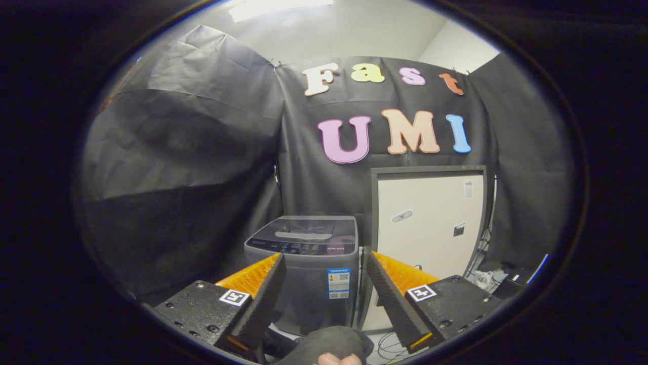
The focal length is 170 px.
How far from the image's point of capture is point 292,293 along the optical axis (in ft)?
1.362

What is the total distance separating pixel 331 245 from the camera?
0.463m

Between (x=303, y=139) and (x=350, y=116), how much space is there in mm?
303

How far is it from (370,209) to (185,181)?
0.531 meters

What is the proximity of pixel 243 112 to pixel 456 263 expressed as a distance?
3.318 ft

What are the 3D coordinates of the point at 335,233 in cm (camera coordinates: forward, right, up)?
(55.6, 2.5, -17.5)

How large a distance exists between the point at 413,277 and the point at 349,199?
2.640 ft

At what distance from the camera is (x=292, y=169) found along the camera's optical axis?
0.860m

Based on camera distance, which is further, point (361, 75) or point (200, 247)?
point (361, 75)

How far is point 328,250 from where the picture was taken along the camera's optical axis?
1.400 ft

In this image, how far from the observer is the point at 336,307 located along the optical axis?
0.425 metres

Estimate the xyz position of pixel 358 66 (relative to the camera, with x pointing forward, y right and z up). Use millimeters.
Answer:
(827, 207, 973)

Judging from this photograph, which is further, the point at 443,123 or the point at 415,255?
the point at 443,123

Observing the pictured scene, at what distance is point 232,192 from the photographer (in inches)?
22.09

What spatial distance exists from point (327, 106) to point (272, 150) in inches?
17.29

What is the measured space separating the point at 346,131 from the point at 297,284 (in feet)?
2.755

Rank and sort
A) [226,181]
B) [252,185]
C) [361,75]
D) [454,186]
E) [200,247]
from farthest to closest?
[361,75]
[252,185]
[226,181]
[200,247]
[454,186]

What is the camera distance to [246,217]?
63.6cm

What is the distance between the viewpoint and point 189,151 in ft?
1.191

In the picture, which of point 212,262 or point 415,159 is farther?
point 415,159

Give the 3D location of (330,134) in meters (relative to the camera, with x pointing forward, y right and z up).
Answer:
(0.877, 0.012, 0.351)

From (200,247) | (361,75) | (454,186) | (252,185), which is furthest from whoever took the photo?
(361,75)

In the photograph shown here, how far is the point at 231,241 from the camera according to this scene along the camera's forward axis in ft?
1.810
